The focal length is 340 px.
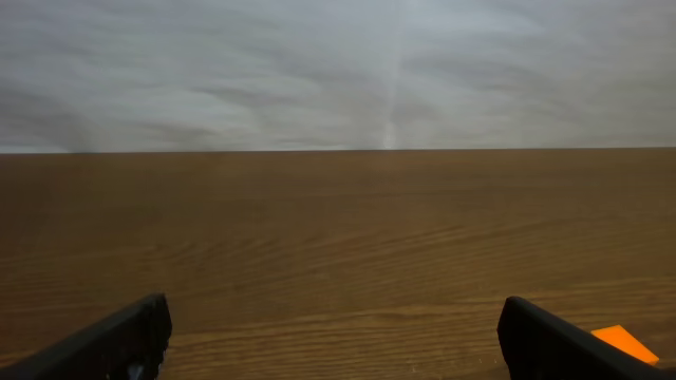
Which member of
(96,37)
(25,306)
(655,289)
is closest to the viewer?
(25,306)

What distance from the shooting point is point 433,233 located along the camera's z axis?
1.459 ft

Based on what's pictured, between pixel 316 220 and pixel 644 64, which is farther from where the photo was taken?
pixel 644 64

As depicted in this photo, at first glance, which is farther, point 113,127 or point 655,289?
point 113,127

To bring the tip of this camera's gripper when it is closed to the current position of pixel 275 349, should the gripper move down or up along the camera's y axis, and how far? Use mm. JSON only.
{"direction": "down", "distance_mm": 96}

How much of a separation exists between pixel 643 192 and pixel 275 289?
67.0 centimetres

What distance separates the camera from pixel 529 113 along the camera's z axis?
2.326 ft

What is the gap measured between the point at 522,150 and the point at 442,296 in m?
0.535

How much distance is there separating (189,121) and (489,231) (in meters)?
0.503

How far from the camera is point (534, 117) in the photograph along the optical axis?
0.716 meters

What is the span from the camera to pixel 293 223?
1.447 ft

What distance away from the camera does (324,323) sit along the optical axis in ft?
1.012

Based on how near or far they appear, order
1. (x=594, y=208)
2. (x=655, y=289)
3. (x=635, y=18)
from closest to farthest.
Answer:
(x=655, y=289)
(x=594, y=208)
(x=635, y=18)

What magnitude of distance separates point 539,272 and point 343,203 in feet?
0.841

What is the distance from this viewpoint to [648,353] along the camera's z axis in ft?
0.983

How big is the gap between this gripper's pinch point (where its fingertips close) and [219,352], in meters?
0.223

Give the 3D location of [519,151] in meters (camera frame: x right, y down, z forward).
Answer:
(0.406, -0.085, 0.733)

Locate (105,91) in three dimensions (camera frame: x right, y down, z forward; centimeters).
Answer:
(-35.6, -15.7, 53.6)

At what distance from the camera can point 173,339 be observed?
0.284 metres

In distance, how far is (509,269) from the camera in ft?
1.289

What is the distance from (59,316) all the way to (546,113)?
85.5 centimetres

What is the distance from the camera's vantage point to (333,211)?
1.555ft

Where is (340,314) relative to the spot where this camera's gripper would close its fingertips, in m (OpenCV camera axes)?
(0.009, 0.079, 0.223)

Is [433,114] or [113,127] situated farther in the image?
[433,114]

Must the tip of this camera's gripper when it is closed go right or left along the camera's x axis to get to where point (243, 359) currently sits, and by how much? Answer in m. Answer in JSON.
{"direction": "left", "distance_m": 0.070}

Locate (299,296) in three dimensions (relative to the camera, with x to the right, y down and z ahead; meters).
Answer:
(-0.030, 0.103, 0.336)

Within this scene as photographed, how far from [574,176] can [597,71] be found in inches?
9.30
